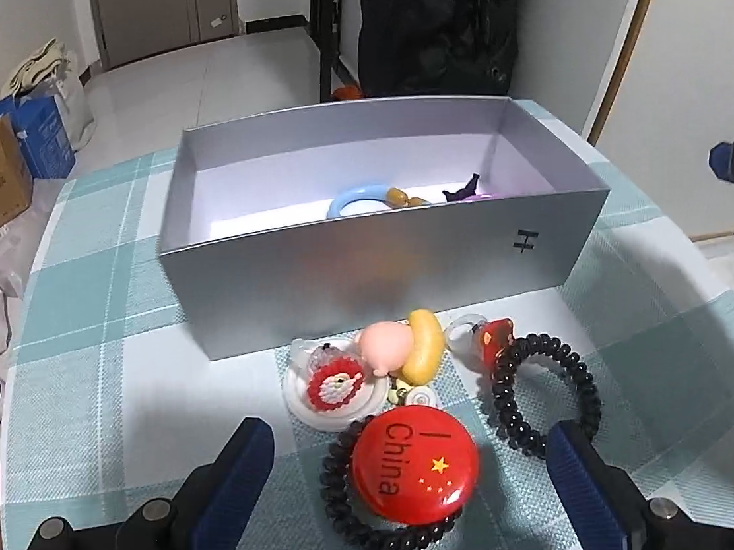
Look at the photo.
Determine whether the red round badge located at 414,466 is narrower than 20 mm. no
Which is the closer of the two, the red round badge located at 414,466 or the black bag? the red round badge
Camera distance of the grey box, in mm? 133 mm
